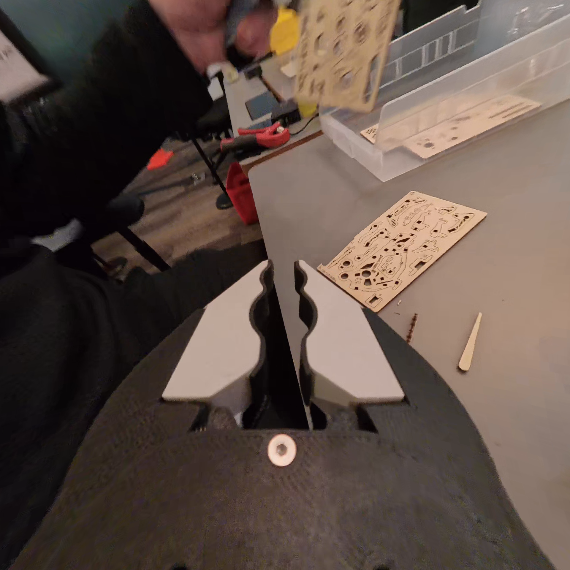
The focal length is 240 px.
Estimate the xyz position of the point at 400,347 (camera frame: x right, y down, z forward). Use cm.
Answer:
(3.8, 2.1, 7.8)

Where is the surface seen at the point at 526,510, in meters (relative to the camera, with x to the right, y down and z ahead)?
(0.136, 0.127, 0.134)

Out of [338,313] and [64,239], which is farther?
[64,239]

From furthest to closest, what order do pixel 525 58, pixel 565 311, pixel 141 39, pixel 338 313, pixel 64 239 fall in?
pixel 64 239, pixel 525 58, pixel 141 39, pixel 565 311, pixel 338 313

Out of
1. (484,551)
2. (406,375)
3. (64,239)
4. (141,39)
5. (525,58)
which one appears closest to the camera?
(484,551)

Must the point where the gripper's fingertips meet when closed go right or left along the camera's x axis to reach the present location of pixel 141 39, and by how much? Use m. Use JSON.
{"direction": "left", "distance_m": 0.138}

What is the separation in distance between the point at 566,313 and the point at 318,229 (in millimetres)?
247

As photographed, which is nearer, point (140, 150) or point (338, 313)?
point (338, 313)

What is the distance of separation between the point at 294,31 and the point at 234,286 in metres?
1.559

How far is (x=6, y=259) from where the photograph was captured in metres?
0.234

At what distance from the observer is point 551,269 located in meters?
0.204

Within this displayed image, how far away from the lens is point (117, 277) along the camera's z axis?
1.807m

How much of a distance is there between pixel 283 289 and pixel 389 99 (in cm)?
42.9

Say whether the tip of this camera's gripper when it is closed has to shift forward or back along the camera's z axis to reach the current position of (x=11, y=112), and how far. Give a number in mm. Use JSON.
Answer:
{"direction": "forward", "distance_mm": 91}

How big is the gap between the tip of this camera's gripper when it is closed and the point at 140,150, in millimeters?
263

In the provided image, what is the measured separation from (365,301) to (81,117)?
0.348 m

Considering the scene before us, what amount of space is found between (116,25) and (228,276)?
27.2 cm

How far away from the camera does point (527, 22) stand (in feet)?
1.103

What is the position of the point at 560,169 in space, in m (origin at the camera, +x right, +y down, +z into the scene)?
(0.300, -0.126, 0.260)

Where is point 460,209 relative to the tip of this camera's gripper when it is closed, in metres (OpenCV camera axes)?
(0.197, -0.070, 0.116)

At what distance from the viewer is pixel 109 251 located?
206.1 cm

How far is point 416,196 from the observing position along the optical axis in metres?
0.303

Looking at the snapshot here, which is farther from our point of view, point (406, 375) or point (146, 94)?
point (146, 94)

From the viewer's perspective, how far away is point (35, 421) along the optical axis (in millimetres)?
150

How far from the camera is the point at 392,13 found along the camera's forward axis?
0.163m

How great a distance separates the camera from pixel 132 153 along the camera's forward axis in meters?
0.283

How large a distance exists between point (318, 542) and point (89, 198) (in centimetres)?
39.6
